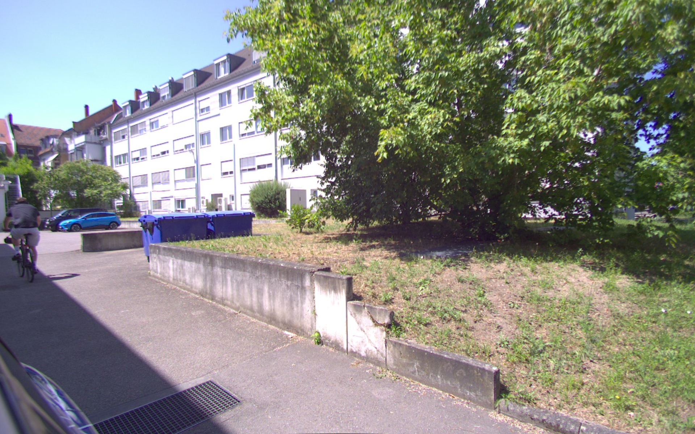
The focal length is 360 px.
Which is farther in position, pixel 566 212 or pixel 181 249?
pixel 181 249

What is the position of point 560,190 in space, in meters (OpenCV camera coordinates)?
(3.67, -0.41, 6.09)

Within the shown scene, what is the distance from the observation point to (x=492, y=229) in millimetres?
6362

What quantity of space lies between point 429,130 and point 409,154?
0.52 m

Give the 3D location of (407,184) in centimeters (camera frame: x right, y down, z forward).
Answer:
(114, -54, 634)

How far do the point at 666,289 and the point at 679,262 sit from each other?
4.64 ft

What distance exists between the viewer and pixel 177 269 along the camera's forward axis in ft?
21.9

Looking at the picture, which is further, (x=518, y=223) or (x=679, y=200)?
(x=518, y=223)

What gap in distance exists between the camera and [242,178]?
31.7m

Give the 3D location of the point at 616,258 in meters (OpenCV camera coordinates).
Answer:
(3.68, 0.56, 4.85)

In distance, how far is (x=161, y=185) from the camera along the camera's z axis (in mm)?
40685

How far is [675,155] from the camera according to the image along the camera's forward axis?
16.9 feet

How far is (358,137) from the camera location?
325 inches

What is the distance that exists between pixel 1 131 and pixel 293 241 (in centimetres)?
8698

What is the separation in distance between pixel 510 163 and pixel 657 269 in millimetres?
2080

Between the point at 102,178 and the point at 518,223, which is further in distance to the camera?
the point at 102,178

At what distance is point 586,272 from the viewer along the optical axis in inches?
170

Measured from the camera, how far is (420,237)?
295 inches

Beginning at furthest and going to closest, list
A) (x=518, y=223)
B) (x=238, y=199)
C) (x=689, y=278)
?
(x=238, y=199)
(x=518, y=223)
(x=689, y=278)

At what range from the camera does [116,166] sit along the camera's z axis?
159ft

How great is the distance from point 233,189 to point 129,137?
2272cm

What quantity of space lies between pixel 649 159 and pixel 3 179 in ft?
172

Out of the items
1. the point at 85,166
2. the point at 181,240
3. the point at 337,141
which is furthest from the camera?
the point at 85,166
